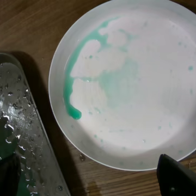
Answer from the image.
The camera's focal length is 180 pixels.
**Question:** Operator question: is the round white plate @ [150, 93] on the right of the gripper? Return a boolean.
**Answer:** true

